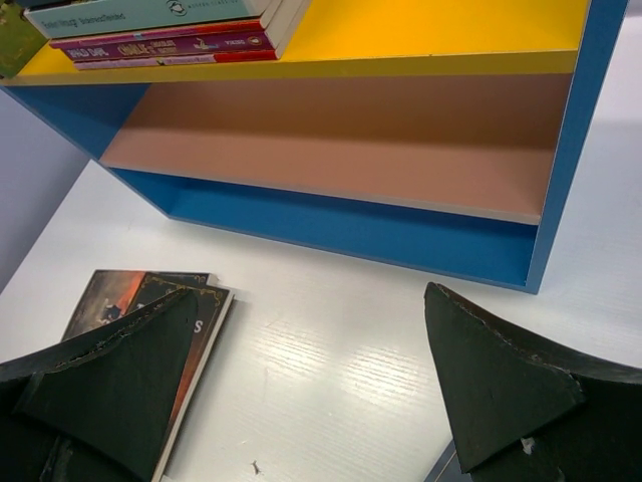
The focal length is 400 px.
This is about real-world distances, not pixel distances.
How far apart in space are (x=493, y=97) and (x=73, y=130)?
445 millimetres

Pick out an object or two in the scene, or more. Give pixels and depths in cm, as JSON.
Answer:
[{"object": "overlapping books", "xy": [206, 321], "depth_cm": 45.4}]

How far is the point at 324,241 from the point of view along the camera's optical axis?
0.476m

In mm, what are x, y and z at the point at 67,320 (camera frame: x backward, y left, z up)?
(-576, 375, -113)

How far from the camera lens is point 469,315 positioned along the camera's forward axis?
0.106 metres

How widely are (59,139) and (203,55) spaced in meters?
0.661

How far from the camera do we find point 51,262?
65.3 cm

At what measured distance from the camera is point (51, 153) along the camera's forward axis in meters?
0.731

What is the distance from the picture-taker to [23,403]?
0.065m

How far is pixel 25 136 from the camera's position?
69.0cm

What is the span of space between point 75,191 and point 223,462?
22.80 inches

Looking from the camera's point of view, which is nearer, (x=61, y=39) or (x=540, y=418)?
(x=540, y=418)

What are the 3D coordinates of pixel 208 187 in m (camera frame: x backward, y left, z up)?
(-0.589, 0.170, 0.084)

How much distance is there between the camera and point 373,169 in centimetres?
33.1

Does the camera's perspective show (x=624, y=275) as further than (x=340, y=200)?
No

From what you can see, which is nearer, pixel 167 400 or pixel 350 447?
pixel 167 400

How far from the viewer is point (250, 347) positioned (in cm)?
45.4

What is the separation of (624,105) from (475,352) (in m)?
0.478
